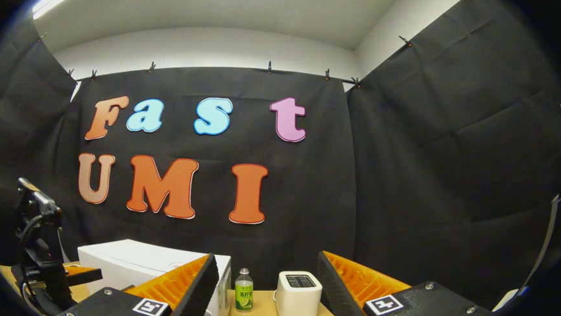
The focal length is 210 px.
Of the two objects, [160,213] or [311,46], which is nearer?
[160,213]

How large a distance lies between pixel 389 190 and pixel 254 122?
73.2 cm

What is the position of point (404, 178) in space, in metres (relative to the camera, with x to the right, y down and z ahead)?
(0.526, 0.092, 0.746)

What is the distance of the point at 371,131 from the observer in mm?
1031

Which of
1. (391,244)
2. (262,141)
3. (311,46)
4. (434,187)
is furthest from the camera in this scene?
(311,46)

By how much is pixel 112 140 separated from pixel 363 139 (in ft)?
4.42

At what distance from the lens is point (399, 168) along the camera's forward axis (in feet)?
2.58

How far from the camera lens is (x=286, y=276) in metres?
0.57

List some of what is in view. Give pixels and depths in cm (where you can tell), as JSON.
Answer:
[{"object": "microwave", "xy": [142, 272]}, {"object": "small green-labelled bottle", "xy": [243, 291], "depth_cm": 51.1}, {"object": "toaster", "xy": [298, 295], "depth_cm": 45.0}]

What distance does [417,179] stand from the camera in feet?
2.24

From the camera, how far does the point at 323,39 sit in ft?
6.95

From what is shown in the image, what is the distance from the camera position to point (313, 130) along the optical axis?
3.393 feet

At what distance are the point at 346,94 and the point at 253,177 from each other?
34.40 inches

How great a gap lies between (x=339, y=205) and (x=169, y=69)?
125.8 cm

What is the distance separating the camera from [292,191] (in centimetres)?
91.1

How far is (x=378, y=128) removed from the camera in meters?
0.99

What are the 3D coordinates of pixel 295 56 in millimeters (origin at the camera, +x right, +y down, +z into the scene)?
(185, -1243, 1967)

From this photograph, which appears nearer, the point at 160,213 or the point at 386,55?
the point at 160,213
